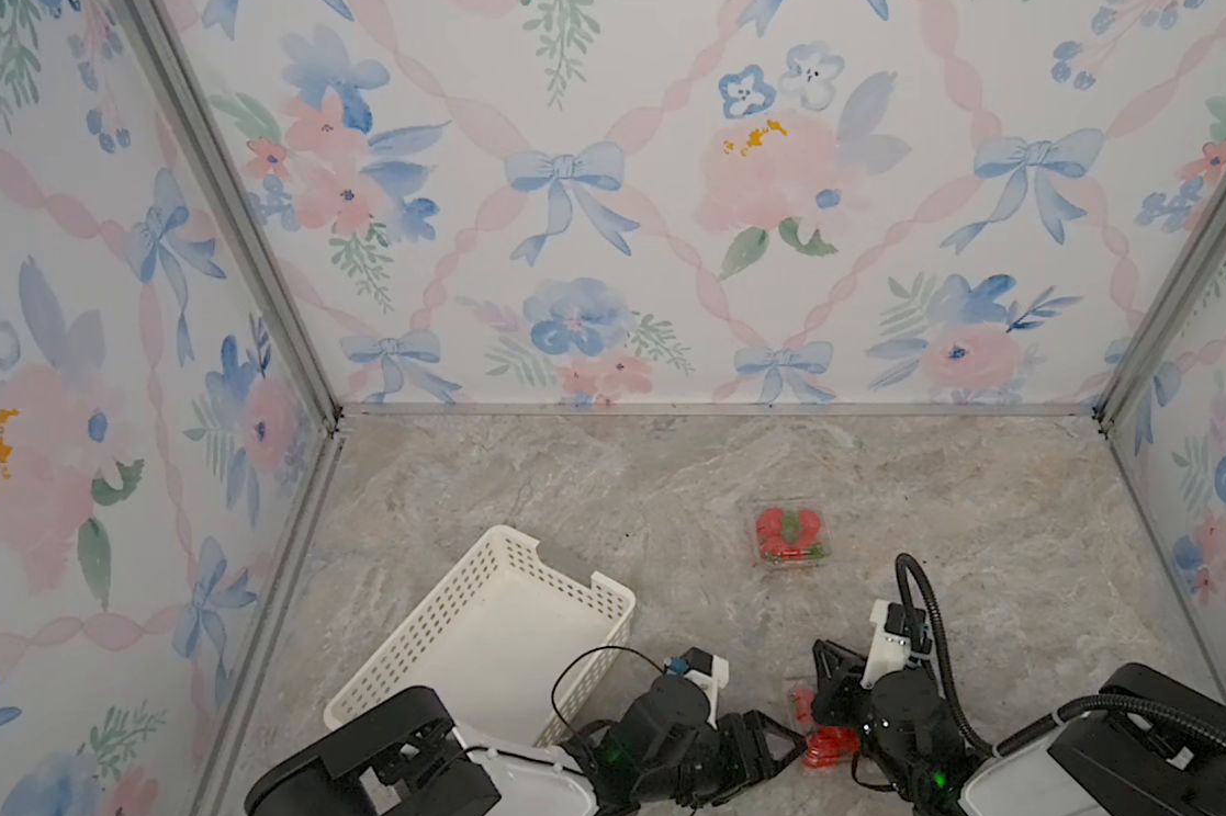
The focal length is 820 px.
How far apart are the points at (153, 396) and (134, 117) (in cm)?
28.5
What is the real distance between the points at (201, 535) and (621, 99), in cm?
69.4
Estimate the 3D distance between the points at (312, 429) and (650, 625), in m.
0.64
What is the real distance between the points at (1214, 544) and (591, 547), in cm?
80.0
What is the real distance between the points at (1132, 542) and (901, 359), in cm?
39.7
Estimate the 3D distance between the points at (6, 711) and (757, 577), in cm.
76.0
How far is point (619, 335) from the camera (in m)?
1.17
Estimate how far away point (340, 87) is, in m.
0.90
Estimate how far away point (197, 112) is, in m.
0.89
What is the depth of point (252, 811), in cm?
47.8
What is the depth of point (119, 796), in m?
0.81
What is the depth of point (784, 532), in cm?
106.0
